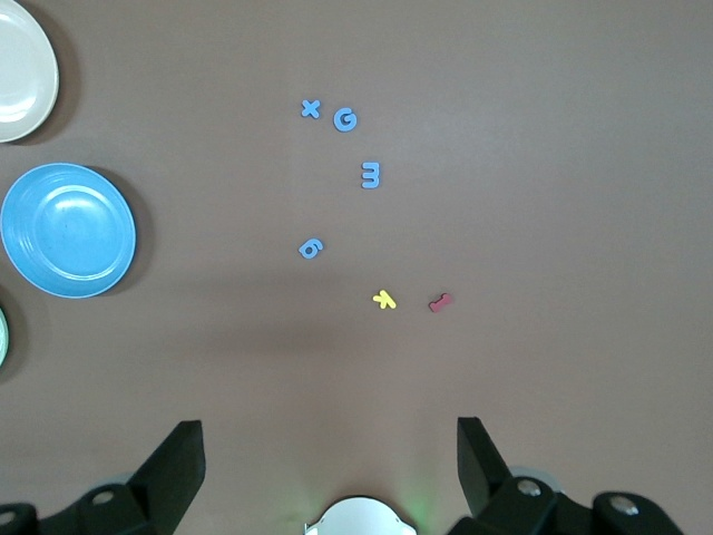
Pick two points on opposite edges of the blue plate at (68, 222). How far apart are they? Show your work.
True span: about 19.9 cm
Edges: (18, 180), (118, 280)
Span in pixels = sqrt((118 - 18)^2 + (280 - 180)^2) = 141 px
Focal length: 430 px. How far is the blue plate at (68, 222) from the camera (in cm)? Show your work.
Distance from the camera = focal length * true span / span in pixels = 430 * 19.9 / 141 = 60.7 cm
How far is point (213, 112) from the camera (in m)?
0.618
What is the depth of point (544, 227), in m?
0.637
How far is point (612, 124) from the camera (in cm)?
60.9
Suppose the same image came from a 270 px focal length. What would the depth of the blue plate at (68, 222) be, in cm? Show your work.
Distance from the camera = focal length * true span / span in pixels = 270 * 19.9 / 141 = 38.1 cm
